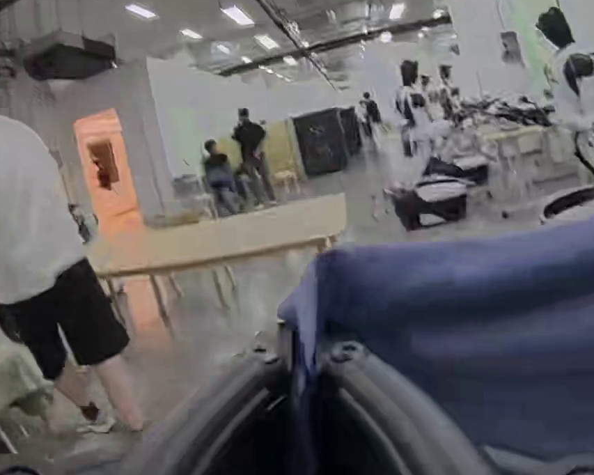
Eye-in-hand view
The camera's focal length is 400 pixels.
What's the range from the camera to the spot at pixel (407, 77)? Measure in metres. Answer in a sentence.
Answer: Looking through the camera, the spot at pixel (407, 77) is about 3.33 m away.
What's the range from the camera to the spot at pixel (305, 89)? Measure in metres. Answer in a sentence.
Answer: Looking through the camera, the spot at pixel (305, 89) is about 7.38 m away.
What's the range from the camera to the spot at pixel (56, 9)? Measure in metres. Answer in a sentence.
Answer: Looking through the camera, the spot at pixel (56, 9) is about 5.89 m away.
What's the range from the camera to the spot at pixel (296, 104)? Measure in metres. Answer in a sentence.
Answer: Looking through the camera, the spot at pixel (296, 104) is about 7.55 m away.
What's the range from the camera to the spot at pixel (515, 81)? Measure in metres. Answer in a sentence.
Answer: Looking through the camera, the spot at pixel (515, 81) is about 4.69 m away.
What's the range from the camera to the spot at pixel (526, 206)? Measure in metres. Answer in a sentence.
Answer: Looking through the camera, the spot at pixel (526, 206) is about 3.20 m away.
